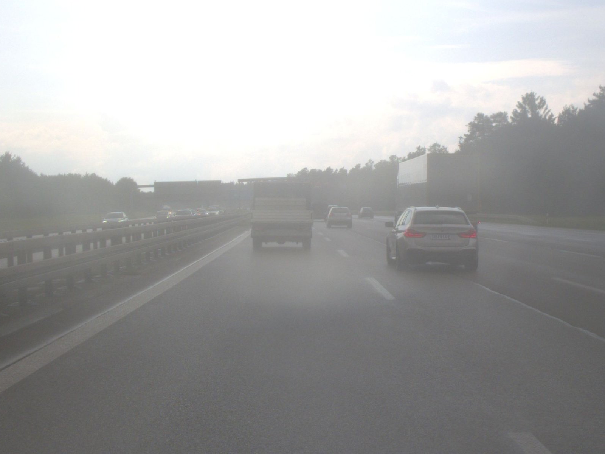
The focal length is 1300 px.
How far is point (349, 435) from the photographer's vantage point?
854 cm

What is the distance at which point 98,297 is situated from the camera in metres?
21.1

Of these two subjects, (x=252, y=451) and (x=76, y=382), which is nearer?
(x=252, y=451)

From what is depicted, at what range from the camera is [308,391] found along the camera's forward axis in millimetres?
10384

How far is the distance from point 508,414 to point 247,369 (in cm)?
329

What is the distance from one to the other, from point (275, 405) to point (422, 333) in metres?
5.72

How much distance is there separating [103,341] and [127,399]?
440 cm

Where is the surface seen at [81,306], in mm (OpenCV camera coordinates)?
(-3315, 1187, 19498)

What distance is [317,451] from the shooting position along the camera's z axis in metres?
7.87

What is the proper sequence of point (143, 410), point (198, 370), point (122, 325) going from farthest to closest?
1. point (122, 325)
2. point (198, 370)
3. point (143, 410)

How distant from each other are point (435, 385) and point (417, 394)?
1.15 ft

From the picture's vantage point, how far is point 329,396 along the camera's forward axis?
1020cm

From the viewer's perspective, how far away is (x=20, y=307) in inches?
749

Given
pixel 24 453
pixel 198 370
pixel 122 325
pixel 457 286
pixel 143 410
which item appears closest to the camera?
pixel 24 453

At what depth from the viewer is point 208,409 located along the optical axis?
9759 millimetres

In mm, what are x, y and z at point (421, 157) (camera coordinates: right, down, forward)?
(5597, -3232, 60744)

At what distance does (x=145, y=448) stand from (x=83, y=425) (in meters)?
0.88

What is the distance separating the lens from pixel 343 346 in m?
14.2

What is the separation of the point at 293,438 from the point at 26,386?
3.29 m

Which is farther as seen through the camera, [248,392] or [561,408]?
[248,392]

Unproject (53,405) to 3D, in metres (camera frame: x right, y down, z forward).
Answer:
(-1.91, 1.36, 9.95)

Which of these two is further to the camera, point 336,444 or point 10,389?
point 10,389

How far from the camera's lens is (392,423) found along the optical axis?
9.12 m
